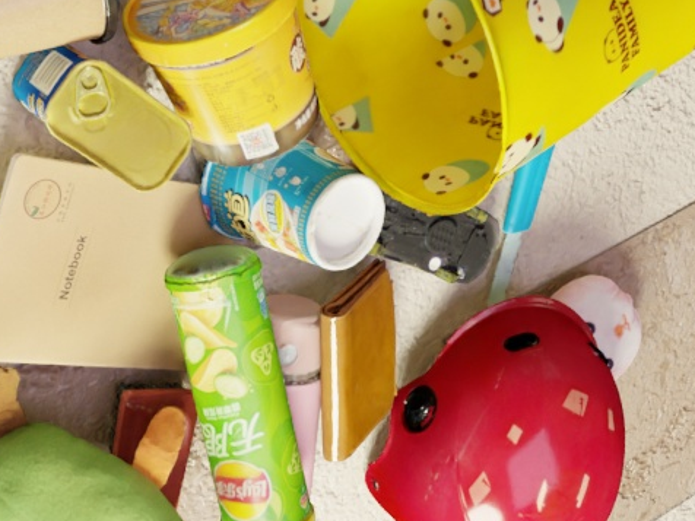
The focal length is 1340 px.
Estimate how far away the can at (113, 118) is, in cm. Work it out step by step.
Edge pixels: (22, 59), (177, 168)
Actual size ≈ 12.6 cm
Apparent size = sqrt((177 - 22)^2 + (168 - 59)^2) = 189 px
Depth = focal length * actual size / apparent size = 1340 * 12.6 / 189 = 89.3 cm
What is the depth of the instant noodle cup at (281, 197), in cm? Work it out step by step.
Edge pixels: (204, 169), (383, 228)
Actual size ≈ 13.6 cm
Apparent size = sqrt((383 - 204)^2 + (228 - 169)^2) = 188 px
Depth = focal length * actual size / apparent size = 1340 * 13.6 / 188 = 96.9 cm
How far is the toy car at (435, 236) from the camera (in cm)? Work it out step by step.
Edge pixels: (380, 229), (493, 250)
Actual size ≈ 9.2 cm
Apparent size = sqrt((493 - 380)^2 + (250 - 229)^2) = 115 px
Depth = focal length * actual size / apparent size = 1340 * 9.2 / 115 = 107.2 cm
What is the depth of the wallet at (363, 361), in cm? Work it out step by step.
Edge pixels: (358, 274), (358, 448)
Actual size ≈ 13.7 cm
Apparent size = 448 - 274 = 174 px
Depth = focal length * actual size / apparent size = 1340 * 13.7 / 174 = 105.5 cm
